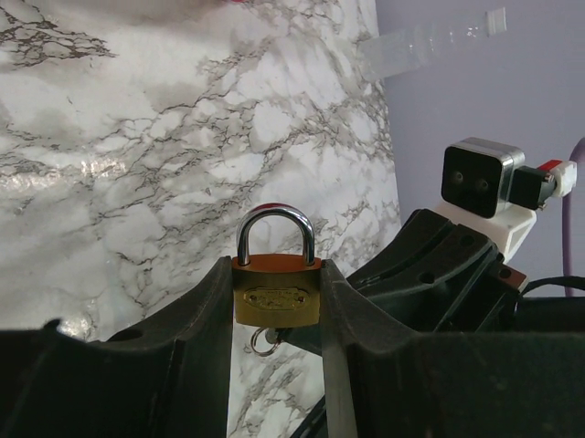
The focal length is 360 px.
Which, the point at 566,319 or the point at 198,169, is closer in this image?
the point at 566,319

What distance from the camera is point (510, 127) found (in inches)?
24.51

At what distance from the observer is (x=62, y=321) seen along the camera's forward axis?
205mm

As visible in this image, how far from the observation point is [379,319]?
8.5cm

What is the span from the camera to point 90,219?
0.726 feet

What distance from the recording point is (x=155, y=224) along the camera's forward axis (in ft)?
0.850

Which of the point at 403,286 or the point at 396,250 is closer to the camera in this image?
the point at 403,286

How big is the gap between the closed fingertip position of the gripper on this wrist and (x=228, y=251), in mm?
179

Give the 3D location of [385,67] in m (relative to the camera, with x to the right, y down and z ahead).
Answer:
(0.146, -0.252, 0.574)

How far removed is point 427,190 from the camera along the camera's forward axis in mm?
718

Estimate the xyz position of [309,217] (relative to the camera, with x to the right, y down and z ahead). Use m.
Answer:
(0.017, -0.007, 0.435)

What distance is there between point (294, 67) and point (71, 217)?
308 millimetres

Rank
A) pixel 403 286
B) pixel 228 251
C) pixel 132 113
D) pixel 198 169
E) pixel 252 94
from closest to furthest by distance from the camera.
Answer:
1. pixel 403 286
2. pixel 132 113
3. pixel 198 169
4. pixel 228 251
5. pixel 252 94

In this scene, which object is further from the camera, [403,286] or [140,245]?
[140,245]

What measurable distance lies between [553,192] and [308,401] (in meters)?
0.336

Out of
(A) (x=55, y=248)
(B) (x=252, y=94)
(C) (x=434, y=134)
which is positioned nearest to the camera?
(A) (x=55, y=248)

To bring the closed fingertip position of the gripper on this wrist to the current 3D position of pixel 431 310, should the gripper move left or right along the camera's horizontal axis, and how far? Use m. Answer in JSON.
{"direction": "right", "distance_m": 0.082}

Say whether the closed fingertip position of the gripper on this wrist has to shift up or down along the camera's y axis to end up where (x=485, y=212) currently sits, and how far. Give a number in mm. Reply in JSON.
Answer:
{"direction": "up", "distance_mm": 26}

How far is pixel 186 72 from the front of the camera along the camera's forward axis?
28.9 cm

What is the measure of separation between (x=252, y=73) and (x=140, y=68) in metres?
0.131

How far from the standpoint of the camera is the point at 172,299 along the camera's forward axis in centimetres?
26.8

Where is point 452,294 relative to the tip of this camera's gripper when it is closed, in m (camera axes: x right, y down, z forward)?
(0.093, 0.020, 0.046)

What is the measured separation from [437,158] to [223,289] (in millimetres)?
674

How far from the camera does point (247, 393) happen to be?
33.1 centimetres

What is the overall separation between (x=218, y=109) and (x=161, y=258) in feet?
0.461

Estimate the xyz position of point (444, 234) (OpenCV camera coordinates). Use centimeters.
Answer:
(8.9, 0.7, 21.1)

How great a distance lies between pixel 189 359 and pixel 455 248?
0.165 meters
